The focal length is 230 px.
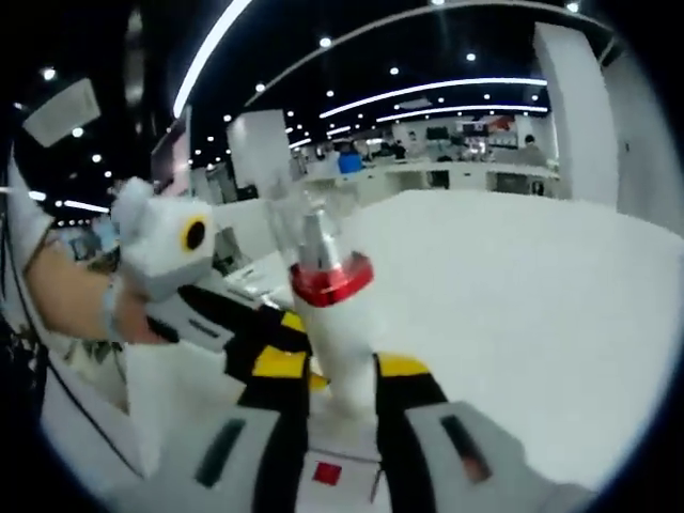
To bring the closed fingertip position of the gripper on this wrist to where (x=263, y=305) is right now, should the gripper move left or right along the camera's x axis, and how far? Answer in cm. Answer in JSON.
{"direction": "left", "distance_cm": 7.8}

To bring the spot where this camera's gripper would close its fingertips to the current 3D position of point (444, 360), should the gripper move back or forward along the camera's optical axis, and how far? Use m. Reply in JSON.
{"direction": "forward", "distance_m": 0.051}

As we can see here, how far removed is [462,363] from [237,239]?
197.4 cm

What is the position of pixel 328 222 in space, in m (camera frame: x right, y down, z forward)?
(-0.006, -0.014, 0.095)

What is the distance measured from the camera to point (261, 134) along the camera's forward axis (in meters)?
3.952

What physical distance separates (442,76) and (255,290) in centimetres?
492.5

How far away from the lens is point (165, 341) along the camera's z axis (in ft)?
0.346

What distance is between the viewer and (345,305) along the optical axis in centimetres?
9.9

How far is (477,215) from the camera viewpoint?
52.5cm

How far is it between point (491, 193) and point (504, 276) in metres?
0.652

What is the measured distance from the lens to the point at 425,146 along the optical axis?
470.1 centimetres

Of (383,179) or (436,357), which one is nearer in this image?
(436,357)

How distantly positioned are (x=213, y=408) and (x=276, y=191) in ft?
15.165

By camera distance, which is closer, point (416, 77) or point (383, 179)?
point (383, 179)

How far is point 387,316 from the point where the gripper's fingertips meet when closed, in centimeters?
13.7

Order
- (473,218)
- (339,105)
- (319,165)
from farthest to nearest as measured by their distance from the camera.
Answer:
1. (339,105)
2. (319,165)
3. (473,218)

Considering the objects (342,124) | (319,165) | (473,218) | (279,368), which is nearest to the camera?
(279,368)

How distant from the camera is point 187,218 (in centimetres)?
12.4

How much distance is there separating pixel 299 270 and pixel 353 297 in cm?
2.8

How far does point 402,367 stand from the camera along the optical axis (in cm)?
8.6

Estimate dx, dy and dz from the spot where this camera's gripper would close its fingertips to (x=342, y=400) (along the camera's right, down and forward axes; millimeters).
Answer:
(-11, 46, 5)

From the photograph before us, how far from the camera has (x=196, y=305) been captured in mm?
155

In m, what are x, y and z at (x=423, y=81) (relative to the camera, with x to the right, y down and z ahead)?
(1.680, -3.586, 3.365)

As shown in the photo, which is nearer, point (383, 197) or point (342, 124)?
point (383, 197)

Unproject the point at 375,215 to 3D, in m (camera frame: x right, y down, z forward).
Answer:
(0.103, -0.123, 0.680)

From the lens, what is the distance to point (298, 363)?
0.307ft

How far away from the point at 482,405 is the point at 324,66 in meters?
4.382
